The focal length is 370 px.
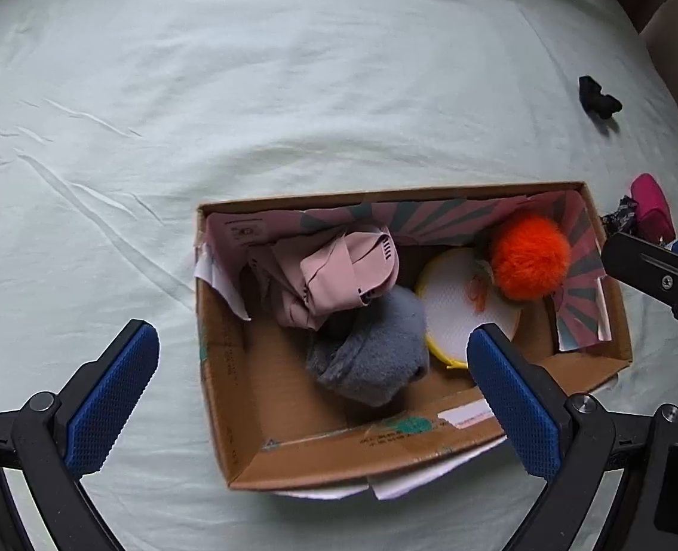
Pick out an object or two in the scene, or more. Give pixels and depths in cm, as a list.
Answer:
- open cardboard box (254, 445): 23.1 cm
- orange pompom (529, 254): 25.9 cm
- grey fleece cloth (367, 350): 23.3 cm
- pink cloth (338, 272): 22.5 cm
- black scrunchie (598, 95): 38.3 cm

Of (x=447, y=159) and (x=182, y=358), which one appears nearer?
(x=182, y=358)

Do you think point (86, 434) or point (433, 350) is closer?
point (86, 434)

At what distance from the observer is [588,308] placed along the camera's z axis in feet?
0.888

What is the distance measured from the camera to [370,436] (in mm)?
237

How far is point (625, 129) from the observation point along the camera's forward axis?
16.21 inches

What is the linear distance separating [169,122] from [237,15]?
17.8 centimetres

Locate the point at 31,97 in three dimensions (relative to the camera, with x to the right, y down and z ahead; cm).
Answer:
(-38.0, -20.5, 29.5)

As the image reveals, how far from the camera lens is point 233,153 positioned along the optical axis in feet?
1.039

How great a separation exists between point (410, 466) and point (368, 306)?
10.7 centimetres

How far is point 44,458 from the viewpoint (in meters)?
0.050

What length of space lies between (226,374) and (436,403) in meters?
0.164

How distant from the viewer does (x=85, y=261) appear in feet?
0.898

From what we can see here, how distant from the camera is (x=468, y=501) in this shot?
0.276 m

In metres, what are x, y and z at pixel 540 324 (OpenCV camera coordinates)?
(0.197, 0.054, 0.321)

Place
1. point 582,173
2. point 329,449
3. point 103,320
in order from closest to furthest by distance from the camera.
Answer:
point 329,449 < point 103,320 < point 582,173

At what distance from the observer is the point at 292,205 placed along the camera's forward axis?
0.224m

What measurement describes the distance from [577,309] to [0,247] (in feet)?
1.847
